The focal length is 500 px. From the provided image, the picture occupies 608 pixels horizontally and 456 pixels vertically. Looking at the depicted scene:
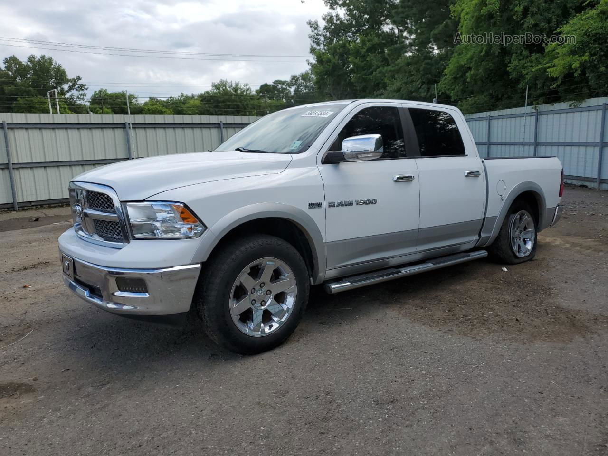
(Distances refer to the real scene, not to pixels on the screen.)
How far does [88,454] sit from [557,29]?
64.6 ft

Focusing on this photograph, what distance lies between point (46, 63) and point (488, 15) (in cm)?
7343

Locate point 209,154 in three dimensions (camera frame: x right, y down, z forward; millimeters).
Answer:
(-813, -629, 4270)

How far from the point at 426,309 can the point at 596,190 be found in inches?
445

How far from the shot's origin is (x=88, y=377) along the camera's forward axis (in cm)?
343

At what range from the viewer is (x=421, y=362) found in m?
3.48

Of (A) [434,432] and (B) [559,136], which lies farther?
(B) [559,136]

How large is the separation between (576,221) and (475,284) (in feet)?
16.4

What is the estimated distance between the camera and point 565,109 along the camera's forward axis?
1476 cm

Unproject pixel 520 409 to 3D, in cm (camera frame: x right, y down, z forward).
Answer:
(124, 104, 286)

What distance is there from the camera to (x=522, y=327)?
13.4 ft

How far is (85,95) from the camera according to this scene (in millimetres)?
77375

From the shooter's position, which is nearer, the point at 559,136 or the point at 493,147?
the point at 559,136

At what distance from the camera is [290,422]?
9.21ft

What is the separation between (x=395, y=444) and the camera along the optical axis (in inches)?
102

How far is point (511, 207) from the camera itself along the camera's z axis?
19.0 feet

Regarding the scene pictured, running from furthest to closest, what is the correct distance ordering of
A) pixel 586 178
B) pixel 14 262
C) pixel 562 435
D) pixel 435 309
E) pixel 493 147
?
1. pixel 493 147
2. pixel 586 178
3. pixel 14 262
4. pixel 435 309
5. pixel 562 435

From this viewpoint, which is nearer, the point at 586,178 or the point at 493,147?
the point at 586,178

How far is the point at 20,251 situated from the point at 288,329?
5880 mm

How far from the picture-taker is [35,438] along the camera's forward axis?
2723 millimetres

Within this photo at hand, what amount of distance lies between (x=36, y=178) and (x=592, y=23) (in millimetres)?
16536

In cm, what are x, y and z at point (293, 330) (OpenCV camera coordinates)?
(-8, 79, 384)

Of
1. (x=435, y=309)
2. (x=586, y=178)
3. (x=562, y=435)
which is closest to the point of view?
(x=562, y=435)
